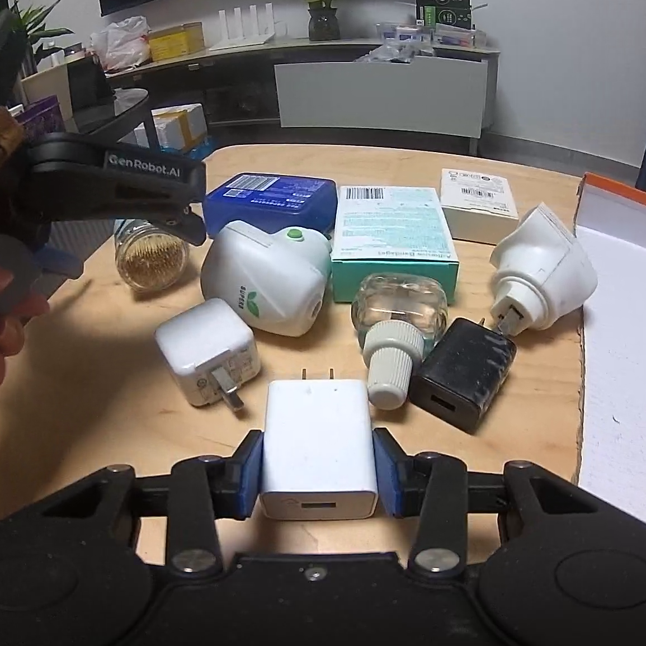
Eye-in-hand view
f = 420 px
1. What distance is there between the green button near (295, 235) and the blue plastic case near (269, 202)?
Around 7.3 cm.
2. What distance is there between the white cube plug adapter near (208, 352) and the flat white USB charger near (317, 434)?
Around 7.2 cm.
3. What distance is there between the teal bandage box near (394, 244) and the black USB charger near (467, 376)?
Around 9.2 cm.
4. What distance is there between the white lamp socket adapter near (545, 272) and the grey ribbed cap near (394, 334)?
Around 8.9 cm.
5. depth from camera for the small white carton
Around 27.0 cm.
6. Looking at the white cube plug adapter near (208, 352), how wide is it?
Around 4.1 cm.
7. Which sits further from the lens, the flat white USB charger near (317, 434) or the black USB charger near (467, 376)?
The black USB charger.
